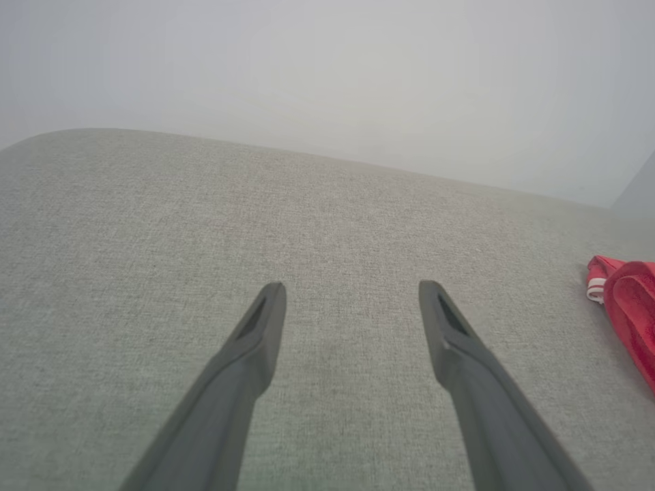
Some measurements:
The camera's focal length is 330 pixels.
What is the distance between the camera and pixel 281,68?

Depth: 53.0cm.

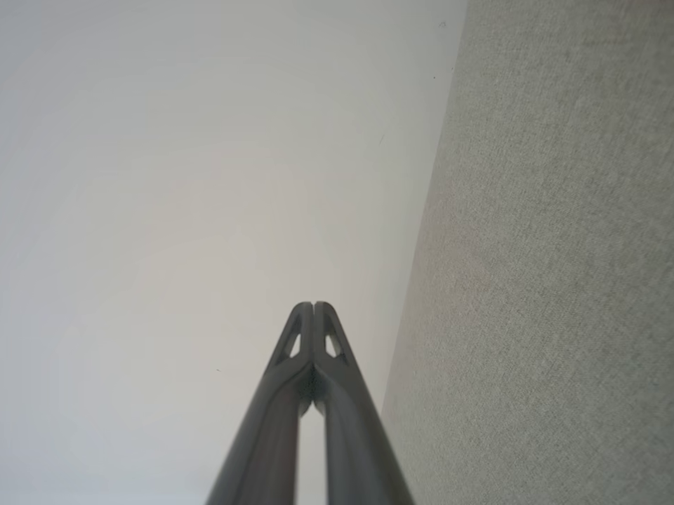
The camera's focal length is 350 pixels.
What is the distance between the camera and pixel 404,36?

Depth: 48.6cm.

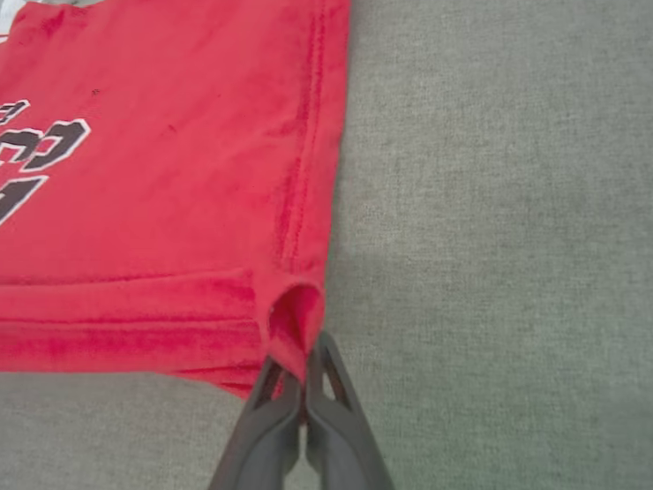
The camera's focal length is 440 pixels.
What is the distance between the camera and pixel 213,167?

Depth: 20.2cm.

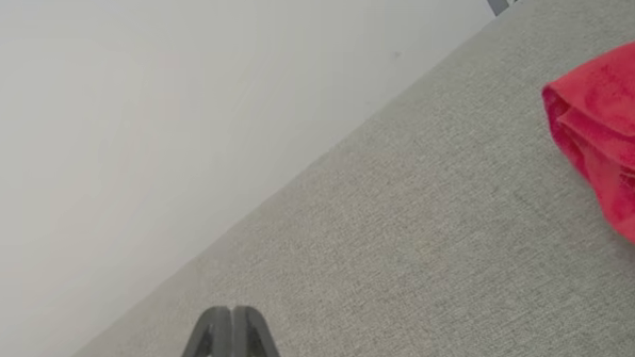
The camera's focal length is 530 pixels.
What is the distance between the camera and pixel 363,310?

Depth: 25.8cm.

